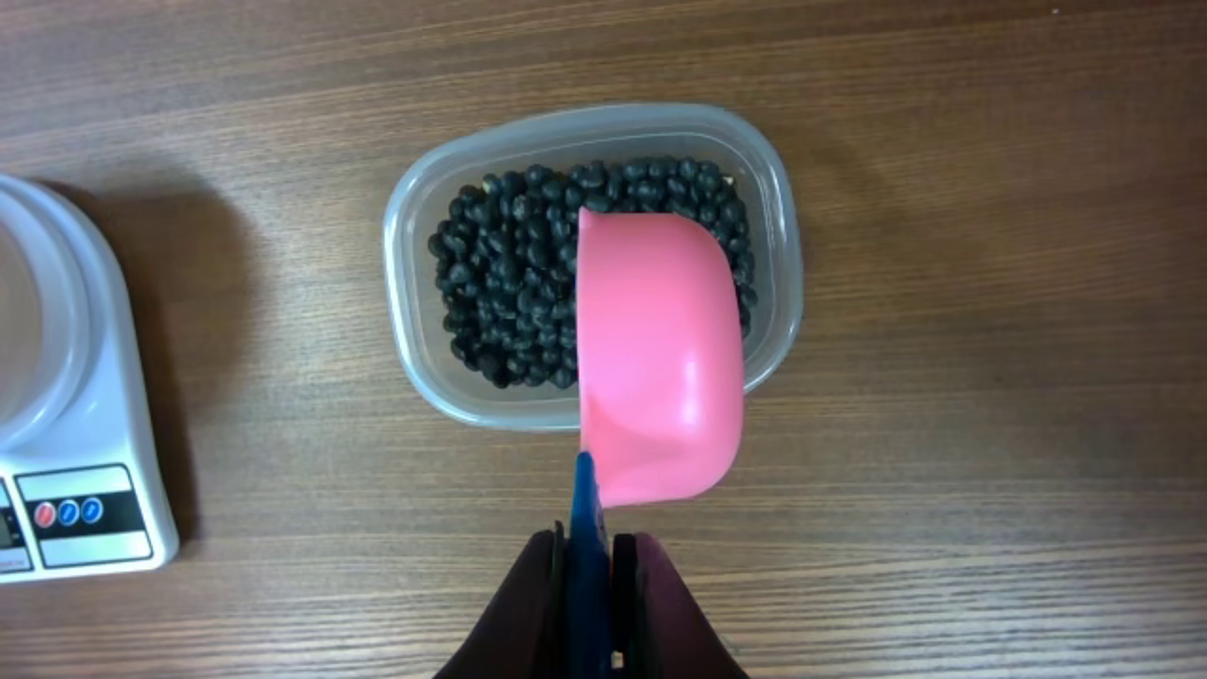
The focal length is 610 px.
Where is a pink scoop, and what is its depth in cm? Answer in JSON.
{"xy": [661, 331], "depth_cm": 12.4}
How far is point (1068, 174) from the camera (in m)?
0.285
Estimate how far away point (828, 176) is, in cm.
29.6
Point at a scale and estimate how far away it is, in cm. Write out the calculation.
Location: (85, 515)
Edges: (89, 221), (89, 574)
Apparent span = 574 - 221 = 353 px
Physical span ≈ 19.1 cm
Depth = focal length × physical span / apparent span = 610 × 19.1 / 353 = 33.0 cm
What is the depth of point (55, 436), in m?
0.318
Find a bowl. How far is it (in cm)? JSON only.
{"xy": [617, 132], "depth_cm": 23.5}
